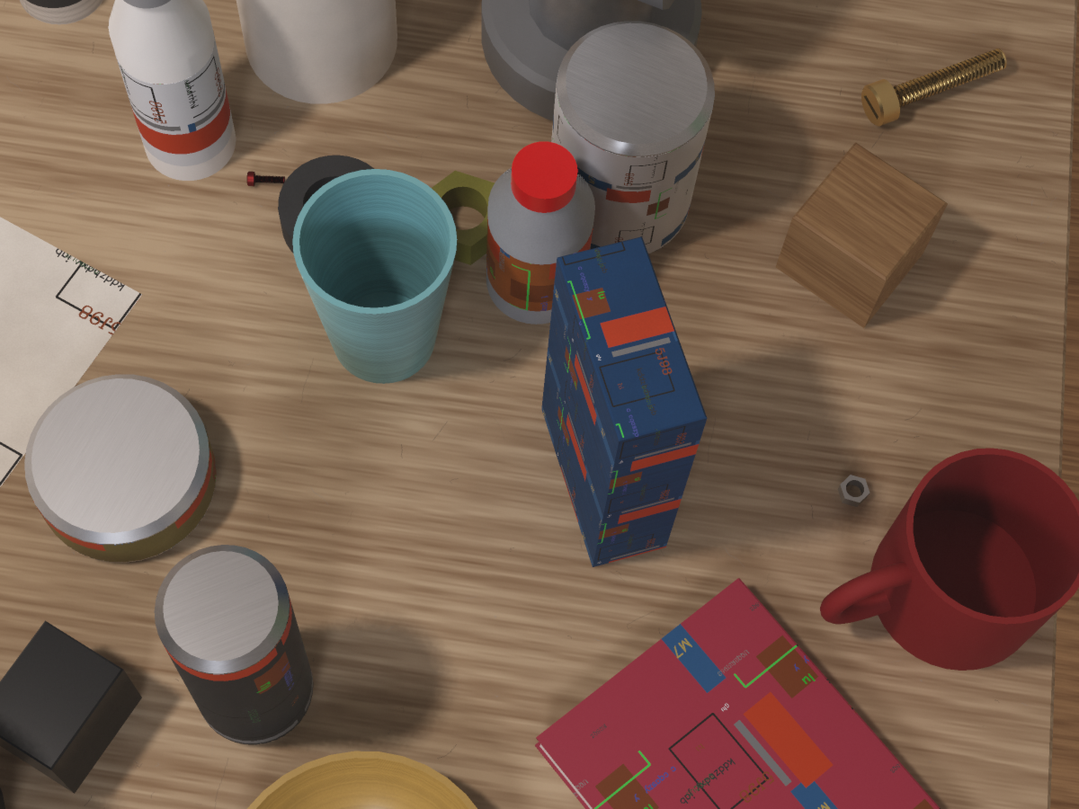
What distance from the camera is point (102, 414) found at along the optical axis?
857 millimetres

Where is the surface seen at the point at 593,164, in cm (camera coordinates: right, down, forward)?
(2.5, -11.2, 85.8)

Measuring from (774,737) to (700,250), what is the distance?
0.846ft

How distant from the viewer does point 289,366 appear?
909 mm

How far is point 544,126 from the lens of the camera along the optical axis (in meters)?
0.968

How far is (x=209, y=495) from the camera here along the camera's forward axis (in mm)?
867

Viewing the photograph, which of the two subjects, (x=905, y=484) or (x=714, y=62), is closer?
(x=905, y=484)

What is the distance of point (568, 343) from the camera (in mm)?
781

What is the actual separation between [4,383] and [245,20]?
0.218 meters

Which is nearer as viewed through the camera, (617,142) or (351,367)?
(617,142)

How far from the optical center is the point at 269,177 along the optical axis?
944mm

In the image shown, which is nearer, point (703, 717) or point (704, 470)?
point (703, 717)

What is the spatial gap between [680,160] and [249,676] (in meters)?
0.314

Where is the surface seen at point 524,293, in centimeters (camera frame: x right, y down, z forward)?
(-0.7, -5.4, 89.3)

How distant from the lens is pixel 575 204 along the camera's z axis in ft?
2.776

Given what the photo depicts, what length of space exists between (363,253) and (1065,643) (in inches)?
35.05

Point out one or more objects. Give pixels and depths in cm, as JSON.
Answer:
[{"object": "cup", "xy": [377, 265], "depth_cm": 90.1}, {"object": "bolt", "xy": [263, 179], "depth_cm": 94.4}]

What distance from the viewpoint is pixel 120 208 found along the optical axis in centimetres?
93.9
